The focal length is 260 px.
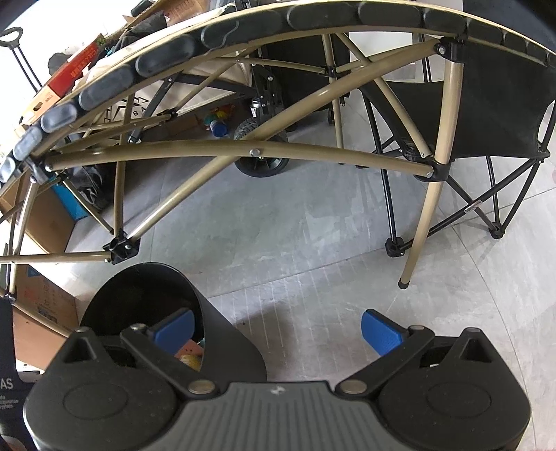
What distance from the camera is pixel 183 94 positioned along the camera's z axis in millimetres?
568

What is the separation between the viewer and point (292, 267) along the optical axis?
58.1cm

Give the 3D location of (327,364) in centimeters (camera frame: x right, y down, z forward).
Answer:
(9.0, 21.6, 44.7)

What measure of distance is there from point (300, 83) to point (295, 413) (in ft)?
2.45

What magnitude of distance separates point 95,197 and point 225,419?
0.92 m

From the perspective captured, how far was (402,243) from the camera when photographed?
20.96 inches

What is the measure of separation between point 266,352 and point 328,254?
25.5 centimetres

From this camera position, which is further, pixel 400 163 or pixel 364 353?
pixel 364 353

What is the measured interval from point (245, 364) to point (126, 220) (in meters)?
0.76

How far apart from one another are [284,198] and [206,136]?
57.8 centimetres

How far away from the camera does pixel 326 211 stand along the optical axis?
25.68 inches

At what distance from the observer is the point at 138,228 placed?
27.1 centimetres

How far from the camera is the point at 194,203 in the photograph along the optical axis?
780 millimetres

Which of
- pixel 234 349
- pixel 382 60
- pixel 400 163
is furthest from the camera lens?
pixel 234 349

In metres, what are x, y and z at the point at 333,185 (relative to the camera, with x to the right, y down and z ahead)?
(0.152, -0.182, 0.699)

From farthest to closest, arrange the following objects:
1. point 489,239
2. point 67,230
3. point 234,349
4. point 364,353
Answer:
point 67,230, point 489,239, point 364,353, point 234,349

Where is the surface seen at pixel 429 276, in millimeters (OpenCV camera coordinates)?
(327, 58, 494)

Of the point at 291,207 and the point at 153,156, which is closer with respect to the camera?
the point at 153,156

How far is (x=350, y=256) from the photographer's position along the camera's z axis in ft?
1.85

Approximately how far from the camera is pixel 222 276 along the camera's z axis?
607 millimetres

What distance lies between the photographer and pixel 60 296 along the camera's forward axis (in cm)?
59.2

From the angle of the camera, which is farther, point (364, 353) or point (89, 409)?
point (364, 353)

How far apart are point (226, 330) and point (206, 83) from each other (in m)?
0.52
